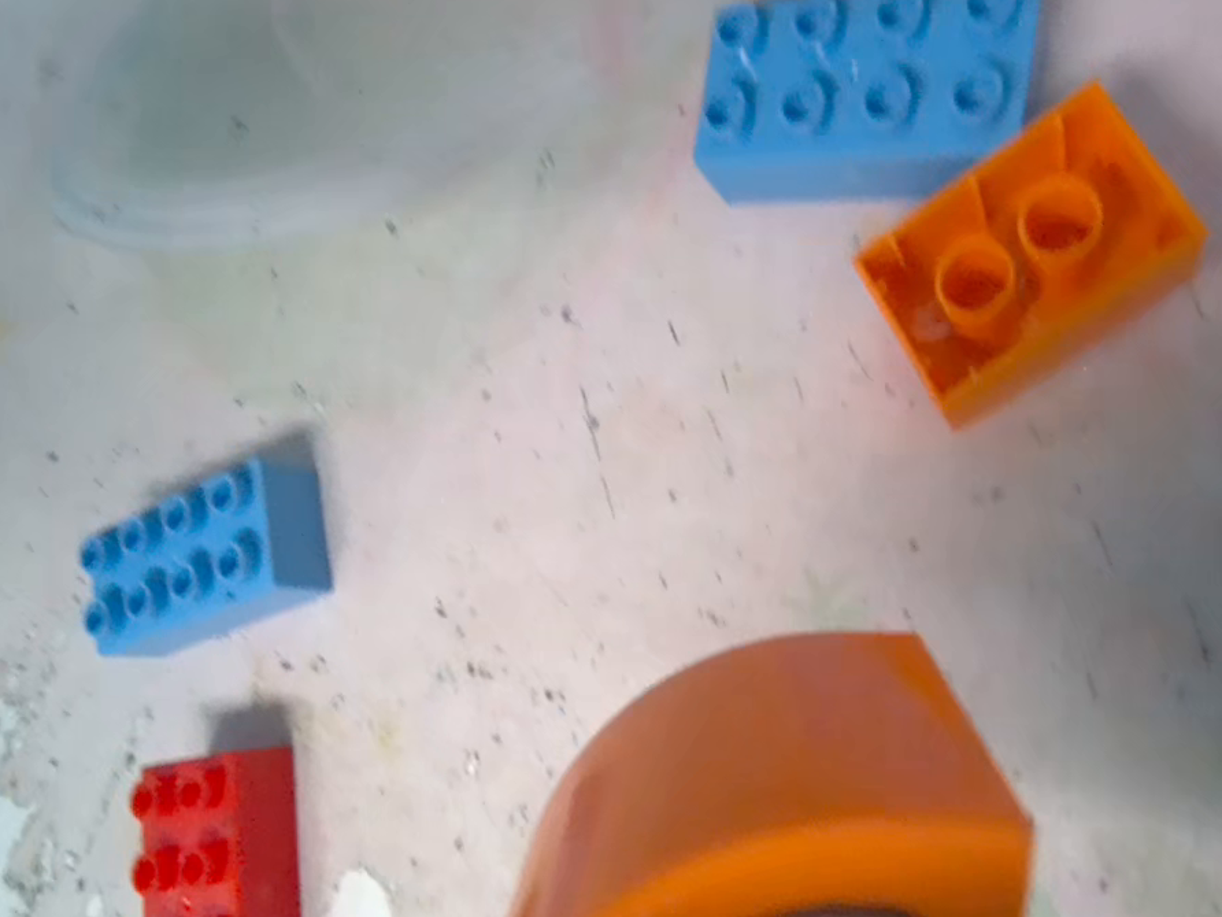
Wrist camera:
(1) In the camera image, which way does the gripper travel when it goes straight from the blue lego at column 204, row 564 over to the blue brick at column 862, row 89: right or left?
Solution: right
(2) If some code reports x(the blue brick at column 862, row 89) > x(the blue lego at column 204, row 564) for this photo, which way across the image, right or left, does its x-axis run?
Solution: right
